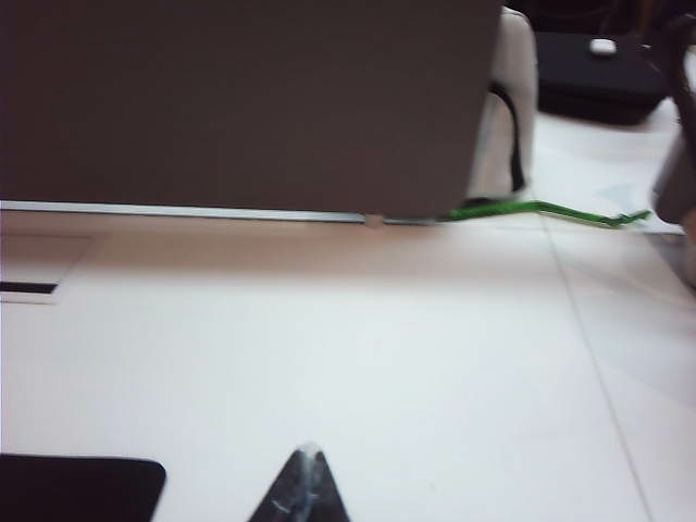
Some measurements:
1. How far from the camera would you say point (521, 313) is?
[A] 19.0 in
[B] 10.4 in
A
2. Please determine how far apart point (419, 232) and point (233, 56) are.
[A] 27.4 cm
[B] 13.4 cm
A
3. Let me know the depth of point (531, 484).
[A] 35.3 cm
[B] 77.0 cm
A
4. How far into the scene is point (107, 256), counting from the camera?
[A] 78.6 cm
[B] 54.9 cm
B
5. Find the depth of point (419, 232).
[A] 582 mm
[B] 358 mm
A
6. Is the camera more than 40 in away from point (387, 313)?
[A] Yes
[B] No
B
